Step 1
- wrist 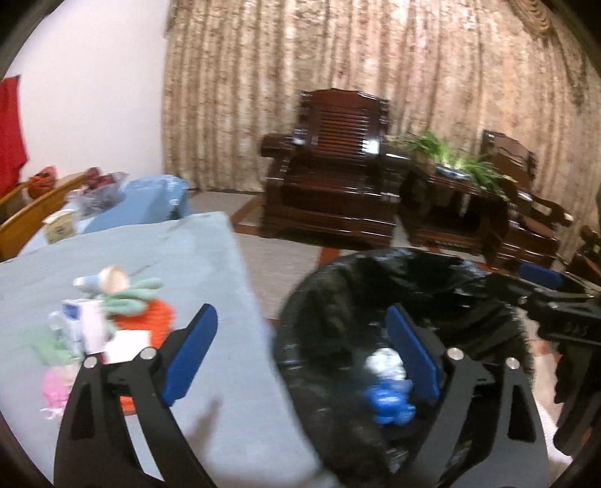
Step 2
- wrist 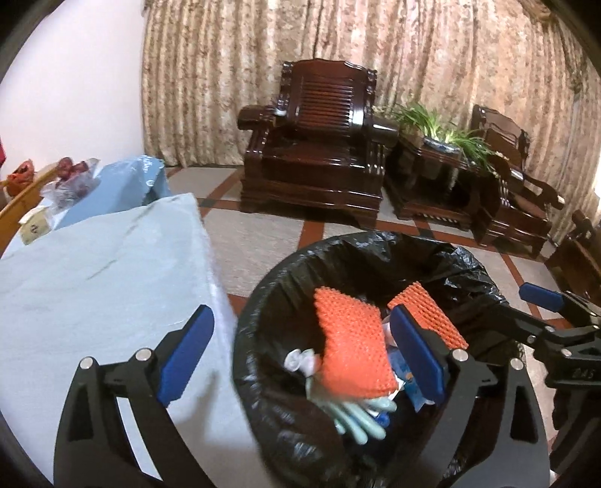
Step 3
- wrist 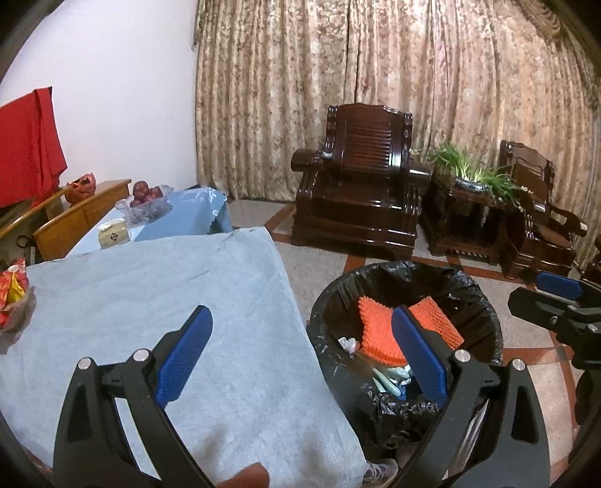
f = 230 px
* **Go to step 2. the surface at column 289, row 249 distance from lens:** 1.132m
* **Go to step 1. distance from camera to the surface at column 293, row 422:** 0.148m
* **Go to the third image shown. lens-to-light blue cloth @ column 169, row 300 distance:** 0.404m
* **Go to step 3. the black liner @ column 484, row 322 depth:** 0.302m
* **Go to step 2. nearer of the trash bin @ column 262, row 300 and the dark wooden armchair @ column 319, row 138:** the trash bin
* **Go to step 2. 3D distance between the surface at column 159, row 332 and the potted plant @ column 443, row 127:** 1.830m
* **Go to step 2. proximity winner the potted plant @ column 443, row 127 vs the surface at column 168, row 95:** the potted plant @ column 443, row 127
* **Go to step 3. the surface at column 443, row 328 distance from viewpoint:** 0.367m
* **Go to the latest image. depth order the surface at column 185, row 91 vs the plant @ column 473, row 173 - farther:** the surface at column 185, row 91
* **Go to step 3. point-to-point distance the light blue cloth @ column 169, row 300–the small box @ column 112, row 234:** 0.417m
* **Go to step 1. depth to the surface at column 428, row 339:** 0.078m
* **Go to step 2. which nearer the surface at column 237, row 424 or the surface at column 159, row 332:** the surface at column 237, row 424
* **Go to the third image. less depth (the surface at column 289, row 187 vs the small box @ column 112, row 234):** the small box @ column 112, row 234
